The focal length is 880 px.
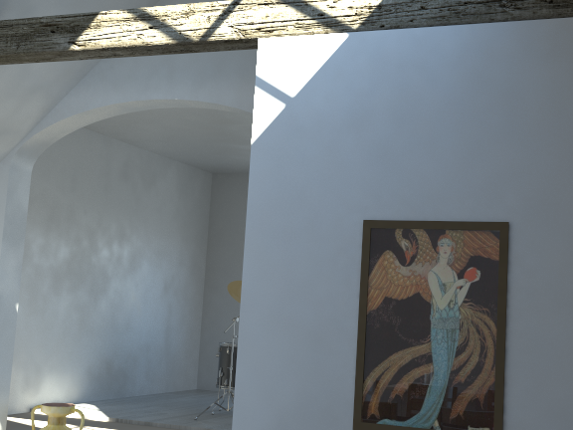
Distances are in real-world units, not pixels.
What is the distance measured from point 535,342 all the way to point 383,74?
5.11 ft

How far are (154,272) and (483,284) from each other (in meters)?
7.23

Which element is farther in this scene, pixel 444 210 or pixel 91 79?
pixel 91 79

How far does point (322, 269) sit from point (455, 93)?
112cm

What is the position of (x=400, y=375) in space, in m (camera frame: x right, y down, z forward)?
(0.56, 0.79, 4.32)

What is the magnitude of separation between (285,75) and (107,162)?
5.61 m

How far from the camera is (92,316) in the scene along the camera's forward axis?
32.2ft

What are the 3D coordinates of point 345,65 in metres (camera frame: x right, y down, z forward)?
(0.31, -0.79, 4.65)

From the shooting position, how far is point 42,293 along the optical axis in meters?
9.03

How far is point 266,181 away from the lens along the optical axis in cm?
475

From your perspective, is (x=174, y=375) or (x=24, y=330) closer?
(x=24, y=330)

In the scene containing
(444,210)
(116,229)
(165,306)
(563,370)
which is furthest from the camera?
(165,306)

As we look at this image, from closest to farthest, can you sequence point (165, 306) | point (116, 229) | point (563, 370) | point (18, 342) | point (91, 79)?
point (563, 370), point (91, 79), point (18, 342), point (116, 229), point (165, 306)

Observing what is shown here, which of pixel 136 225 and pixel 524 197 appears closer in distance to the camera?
pixel 524 197

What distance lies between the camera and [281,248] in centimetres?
466

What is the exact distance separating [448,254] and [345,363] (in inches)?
29.8

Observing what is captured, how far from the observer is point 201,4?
5.07 meters

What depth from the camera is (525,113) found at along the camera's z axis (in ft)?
13.9

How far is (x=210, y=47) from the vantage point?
5136 millimetres

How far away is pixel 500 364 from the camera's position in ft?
13.5

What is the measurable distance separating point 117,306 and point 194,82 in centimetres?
444

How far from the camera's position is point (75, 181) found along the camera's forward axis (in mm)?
9489

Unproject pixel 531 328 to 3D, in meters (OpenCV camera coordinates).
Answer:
(1.15, 0.53, 4.10)
